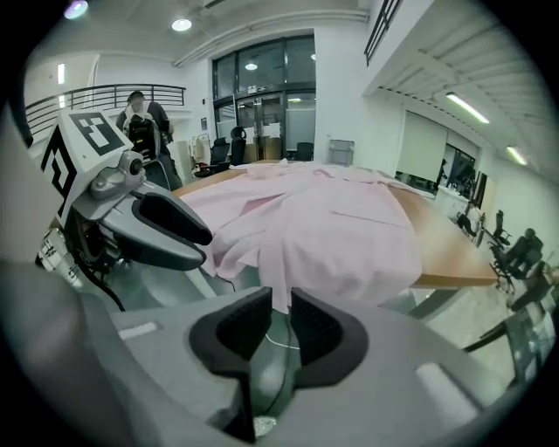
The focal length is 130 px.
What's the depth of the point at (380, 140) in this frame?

262 centimeters.

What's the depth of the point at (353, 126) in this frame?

267 centimeters.

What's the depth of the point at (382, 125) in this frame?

239 centimeters.

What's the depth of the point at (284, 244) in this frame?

18 centimeters.

